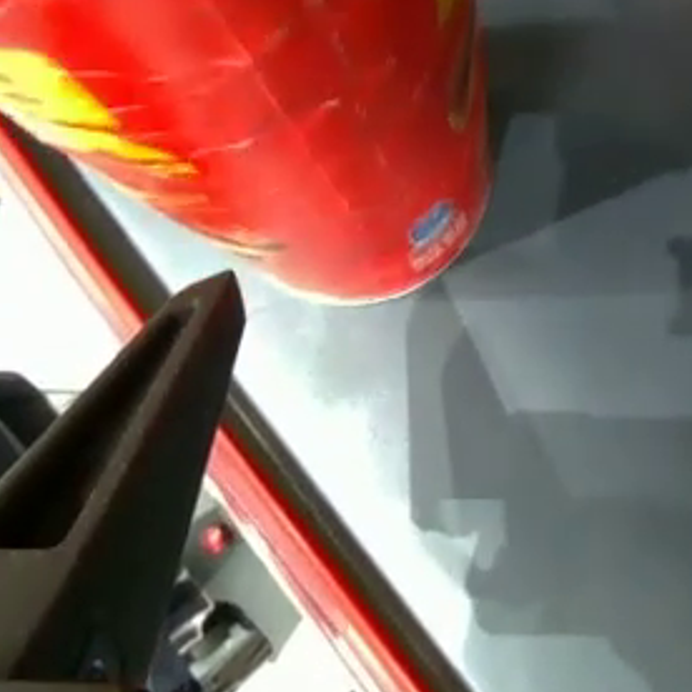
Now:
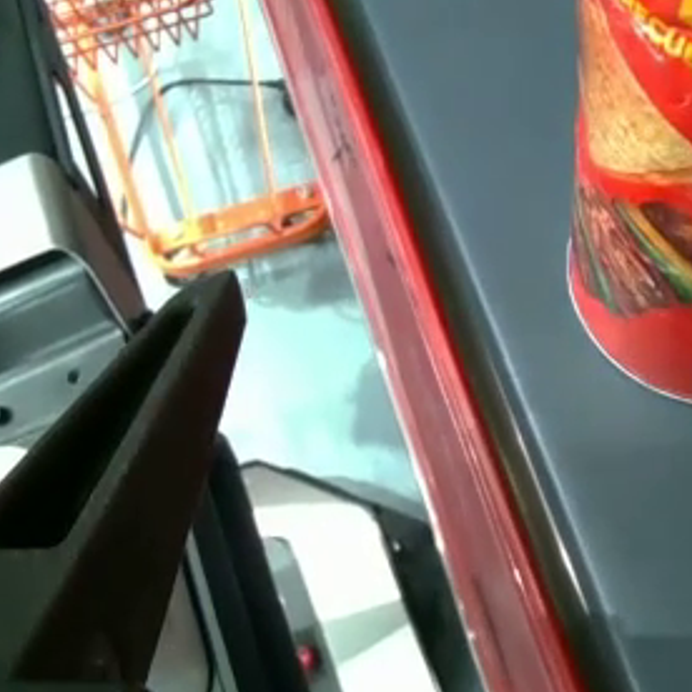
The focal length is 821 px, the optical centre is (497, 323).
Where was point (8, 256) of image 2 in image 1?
out of view
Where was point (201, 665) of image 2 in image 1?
hidden
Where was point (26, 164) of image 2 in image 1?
out of view
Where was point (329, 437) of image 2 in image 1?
hidden
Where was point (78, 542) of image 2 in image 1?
on the gripper
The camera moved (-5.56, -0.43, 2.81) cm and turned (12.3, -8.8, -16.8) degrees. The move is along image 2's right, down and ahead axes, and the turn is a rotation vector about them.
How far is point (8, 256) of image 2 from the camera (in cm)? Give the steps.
Same point in image 1: out of view, so can't triangulate
Depth ≈ 32.6 cm
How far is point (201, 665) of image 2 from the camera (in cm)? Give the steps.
Same point in image 1: hidden, so can't triangulate
Depth ≈ 29.7 cm
